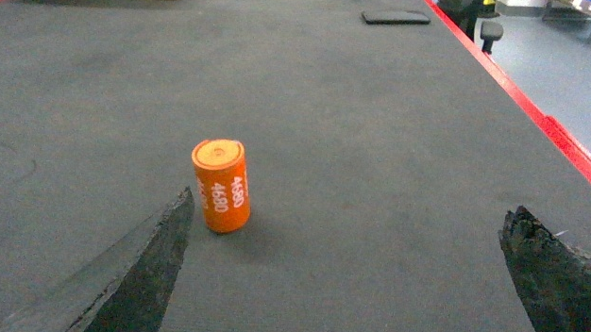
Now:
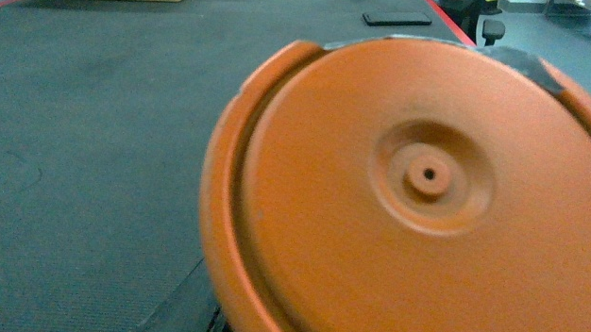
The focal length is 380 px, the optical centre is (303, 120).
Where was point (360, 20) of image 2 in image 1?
[358, 18]
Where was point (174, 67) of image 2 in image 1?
[171, 62]
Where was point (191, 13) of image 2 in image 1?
[189, 10]
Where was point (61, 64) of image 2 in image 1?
[58, 58]
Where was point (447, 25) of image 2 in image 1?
[446, 25]
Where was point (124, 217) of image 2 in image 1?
[118, 209]
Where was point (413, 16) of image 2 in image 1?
[412, 15]
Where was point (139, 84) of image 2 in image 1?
[136, 78]
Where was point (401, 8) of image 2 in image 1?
[400, 8]
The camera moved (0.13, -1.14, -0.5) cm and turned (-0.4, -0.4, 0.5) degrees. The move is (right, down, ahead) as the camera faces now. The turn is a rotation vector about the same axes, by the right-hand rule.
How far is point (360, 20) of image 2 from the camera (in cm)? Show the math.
In image 1: (358, 18)
Lens distortion: small
With the camera's turn undone = (358, 18) rotated by (0.4, 0.4, -0.5) degrees = (360, 15)
Disparity in y = 15 - 20 = -5 px, too small to triangulate
Depth by eye ≈ 101.3 cm
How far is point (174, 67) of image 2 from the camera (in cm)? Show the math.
In image 1: (171, 62)
Lens distortion: small
With the camera's turn undone = (171, 62) rotated by (0.4, 0.4, -0.5) degrees = (173, 61)
Disparity in y = 61 - 67 = -6 px, too small to triangulate
Depth by eye ≈ 72.9 cm
